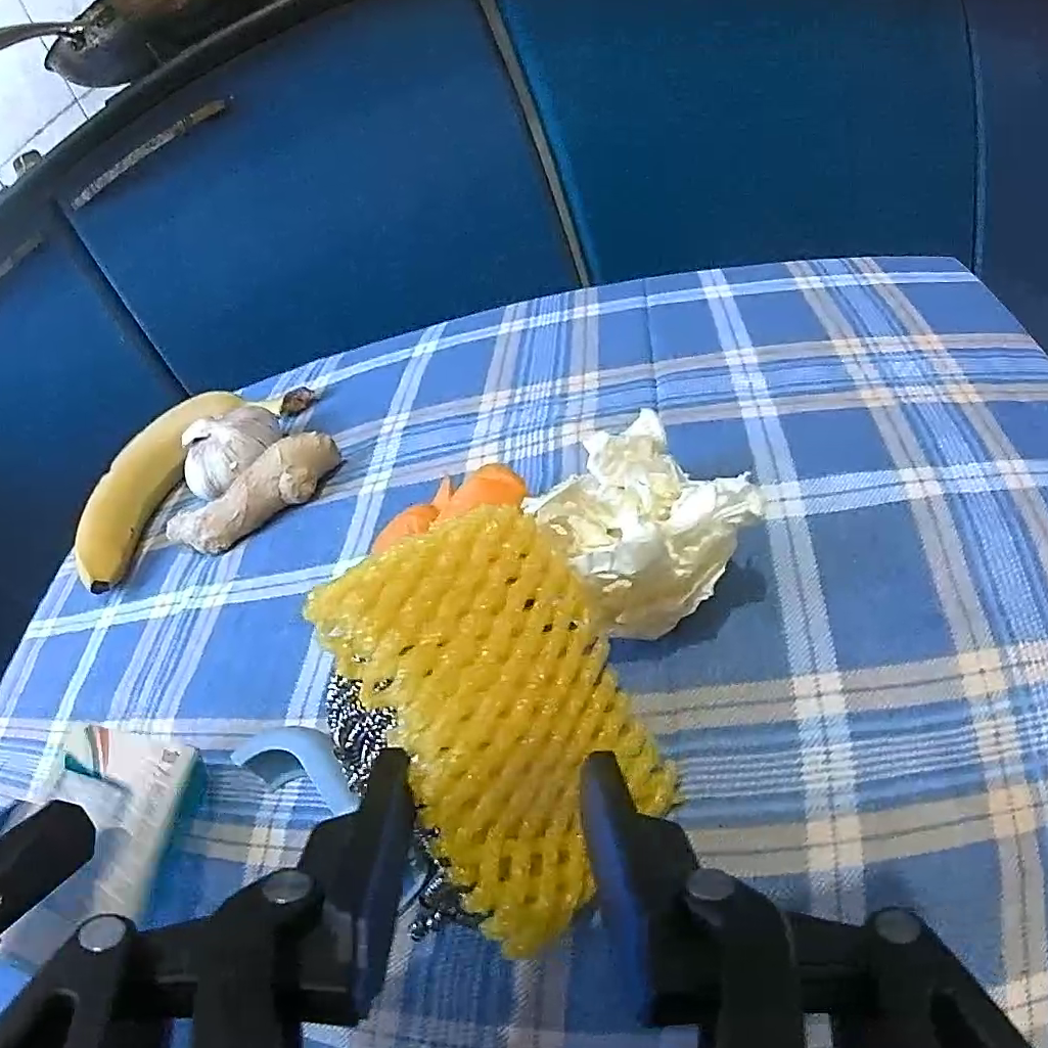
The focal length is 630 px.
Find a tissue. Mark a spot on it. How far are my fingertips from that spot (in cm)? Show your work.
Where the fingertips would meet: pixel (501, 779), depth ~ 12.9 cm
Tissue: pixel (651, 536), depth ~ 13.6 cm
Forward = object depth - fingertip depth = 13.6 - 12.9 = 0.7 cm
Right of the fingertips ~ 3.3 cm
Down from the fingertips ~ -5.2 cm
Total distance = sqrt(forward**2 + right**2 + down**2) = sqrt(0.7**2 + 3.3**2 + (-5.2)**2) = 6.2 cm
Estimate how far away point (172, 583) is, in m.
0.27
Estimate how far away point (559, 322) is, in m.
0.29
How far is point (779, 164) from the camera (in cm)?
40.6
